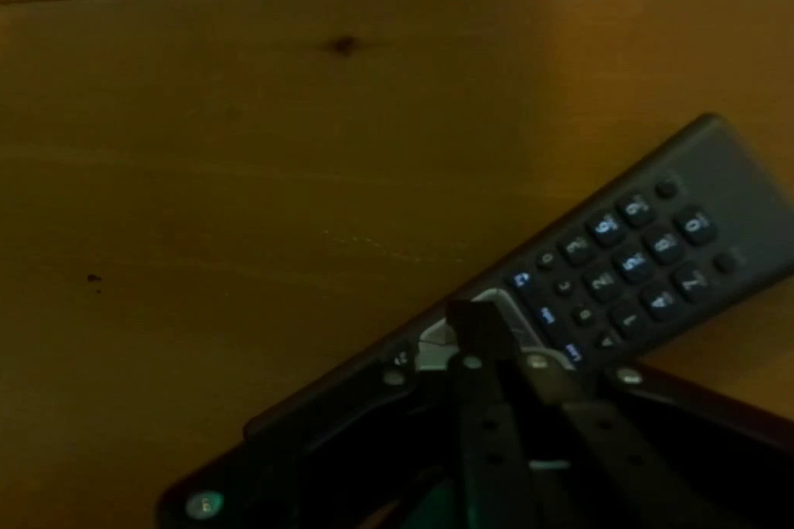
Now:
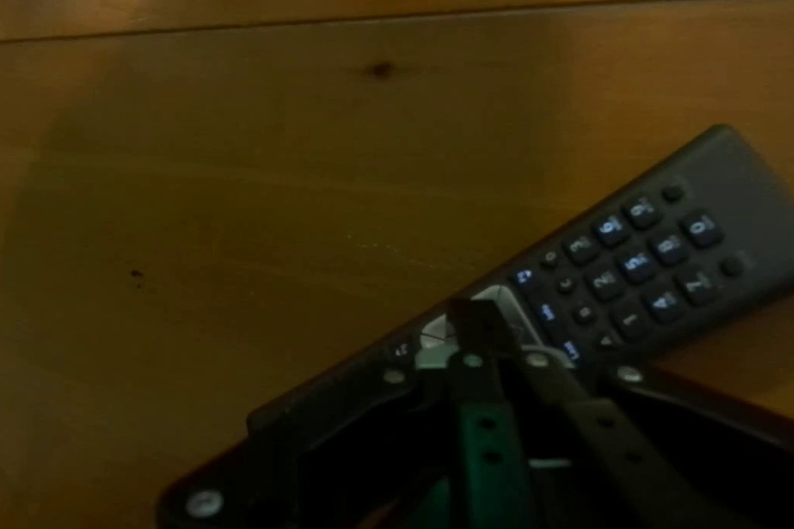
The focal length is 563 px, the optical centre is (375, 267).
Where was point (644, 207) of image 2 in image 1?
[639, 205]
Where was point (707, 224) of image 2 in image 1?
[702, 221]
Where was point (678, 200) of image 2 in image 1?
[672, 197]
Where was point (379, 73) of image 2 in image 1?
[341, 49]
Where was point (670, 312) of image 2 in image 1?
[668, 311]
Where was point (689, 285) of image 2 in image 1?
[686, 284]
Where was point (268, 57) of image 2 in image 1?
[211, 30]
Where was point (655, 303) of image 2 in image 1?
[653, 303]
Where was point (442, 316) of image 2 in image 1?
[441, 319]
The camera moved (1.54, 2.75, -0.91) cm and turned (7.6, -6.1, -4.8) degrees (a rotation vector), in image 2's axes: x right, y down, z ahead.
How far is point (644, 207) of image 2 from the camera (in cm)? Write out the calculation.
Same point in image 1: (639, 205)
Lens distortion: small
With the camera's turn undone = (639, 205) rotated by (-7.6, 6.1, 4.8) degrees = (717, 305)
Shift in y = 305 − 207 = 98 px
Pixels from centre = 305 − 267 = 38 px
Depth = (focal length × move down − pixels from centre × move ahead) / shift = (563 × 2.75 − 38 × (-0.91)) / 98 = (1548.25 − (-34.58)) / 98 = 1582.83 / 98 = 16.2 cm
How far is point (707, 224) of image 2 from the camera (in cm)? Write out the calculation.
Same point in image 1: (702, 221)
Lens distortion: small
With the camera's turn undone = (702, 221) rotated by (-7.6, 6.1, 4.8) degrees = (788, 327)
Shift in y = 327 − 224 = 103 px
Pixels from centre = 327 − 267 = 60 px
Depth = (focal length × move down − pixels from centre × move ahead) / shift = (563 × 2.75 − 60 × (-0.91)) / 103 = (1548.25 − (-54.6)) / 103 = 1602.85 / 103 = 15.6 cm
